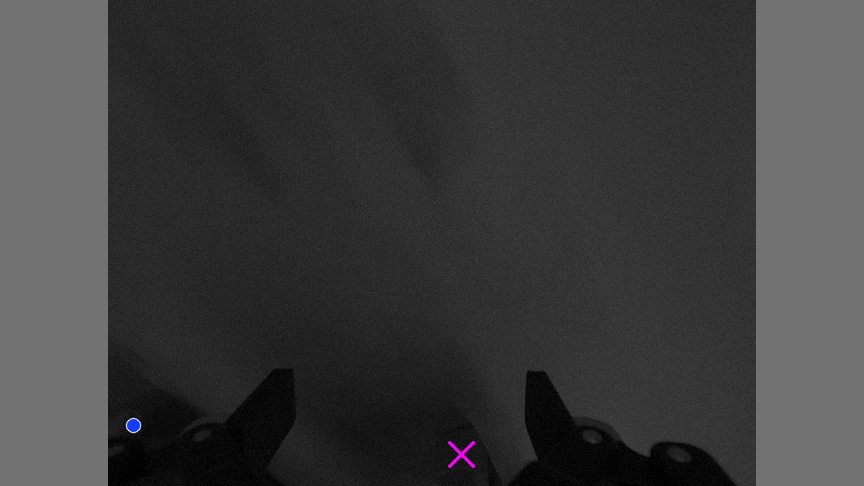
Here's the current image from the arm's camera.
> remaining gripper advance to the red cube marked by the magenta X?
11.2 cm
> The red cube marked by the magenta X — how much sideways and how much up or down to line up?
3.0 cm to the right; 9.9 cm down
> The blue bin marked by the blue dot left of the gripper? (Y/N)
Y
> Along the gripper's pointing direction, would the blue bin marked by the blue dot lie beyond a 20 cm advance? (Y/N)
N
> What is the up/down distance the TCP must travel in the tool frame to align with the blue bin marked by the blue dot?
5.7 cm down
